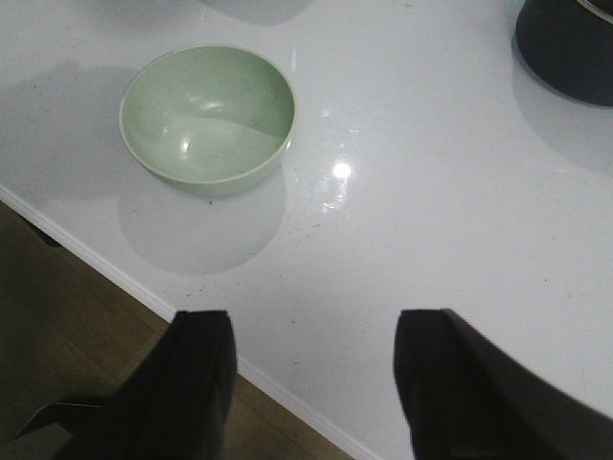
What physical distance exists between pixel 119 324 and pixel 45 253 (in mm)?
262

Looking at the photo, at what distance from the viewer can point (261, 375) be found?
13.01 inches

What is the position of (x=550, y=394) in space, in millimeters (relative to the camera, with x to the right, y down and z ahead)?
(40, 28, 77)

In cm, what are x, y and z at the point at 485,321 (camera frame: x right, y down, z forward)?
(13.5, 7.6, 35.2)

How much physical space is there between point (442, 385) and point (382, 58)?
432mm

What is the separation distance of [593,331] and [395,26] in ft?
1.106

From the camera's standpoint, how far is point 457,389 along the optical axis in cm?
8.5

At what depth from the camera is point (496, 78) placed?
463mm

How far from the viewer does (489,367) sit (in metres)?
0.084

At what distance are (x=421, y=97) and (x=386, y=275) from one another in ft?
0.610

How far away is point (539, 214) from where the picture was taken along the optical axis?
1.296ft

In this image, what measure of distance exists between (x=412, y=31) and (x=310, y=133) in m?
0.170

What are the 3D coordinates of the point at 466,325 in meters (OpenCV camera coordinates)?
(0.035, 0.022, 0.100)

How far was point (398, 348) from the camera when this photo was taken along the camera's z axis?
4.28 inches

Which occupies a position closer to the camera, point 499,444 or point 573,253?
point 499,444

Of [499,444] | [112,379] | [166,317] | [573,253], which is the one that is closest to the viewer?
[499,444]

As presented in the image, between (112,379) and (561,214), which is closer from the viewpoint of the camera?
(561,214)

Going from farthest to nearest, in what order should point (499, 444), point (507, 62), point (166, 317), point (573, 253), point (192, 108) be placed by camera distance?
point (507, 62), point (192, 108), point (573, 253), point (166, 317), point (499, 444)

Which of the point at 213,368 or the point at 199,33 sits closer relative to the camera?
the point at 213,368

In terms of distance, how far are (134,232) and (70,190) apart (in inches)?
2.73

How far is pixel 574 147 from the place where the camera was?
42.7 cm

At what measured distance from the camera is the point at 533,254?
1.240ft

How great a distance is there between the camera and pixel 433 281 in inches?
14.38
